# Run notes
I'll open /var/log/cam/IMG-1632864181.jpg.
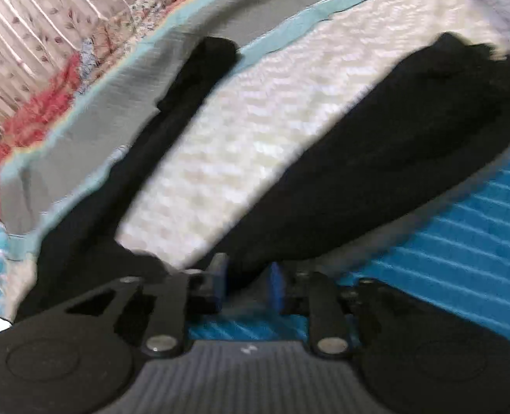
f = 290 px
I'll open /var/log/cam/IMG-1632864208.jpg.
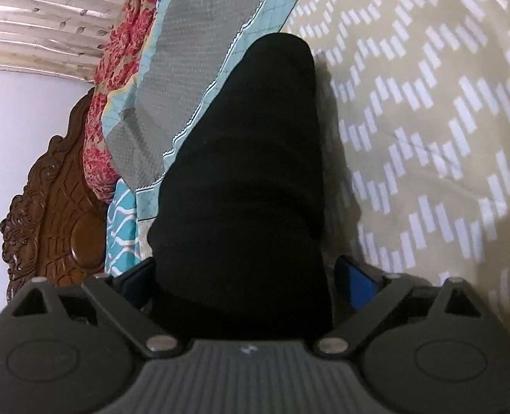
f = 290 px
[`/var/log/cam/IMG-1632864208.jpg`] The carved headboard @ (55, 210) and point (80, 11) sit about 93.0 cm from each other.
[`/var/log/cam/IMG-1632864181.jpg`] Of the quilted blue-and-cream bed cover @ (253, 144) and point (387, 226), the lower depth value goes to point (387, 226).
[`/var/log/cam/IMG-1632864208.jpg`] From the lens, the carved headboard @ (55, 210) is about 97.0 cm away.
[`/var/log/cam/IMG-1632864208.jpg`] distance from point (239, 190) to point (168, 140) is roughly 58.2 cm
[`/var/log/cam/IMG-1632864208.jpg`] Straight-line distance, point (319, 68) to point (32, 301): 21.8 cm.
